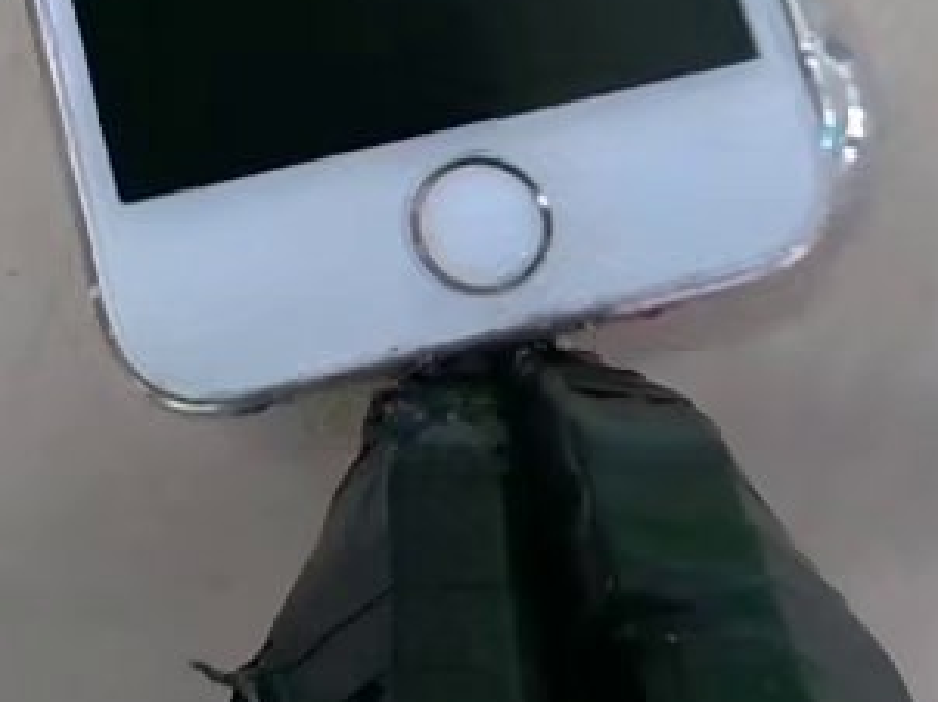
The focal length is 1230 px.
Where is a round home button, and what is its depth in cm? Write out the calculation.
Position in the image: (482, 222)
Endpoints: (411, 226), (548, 226)
Apparent size = 548 − 411 = 137 px
True size ≈ 1.1 cm
Depth = focal length × true size ÷ apparent size = 1230 × 1.1 ÷ 137 = 9.9 cm
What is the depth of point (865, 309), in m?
0.10
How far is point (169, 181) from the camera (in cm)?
9.5
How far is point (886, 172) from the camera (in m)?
0.11
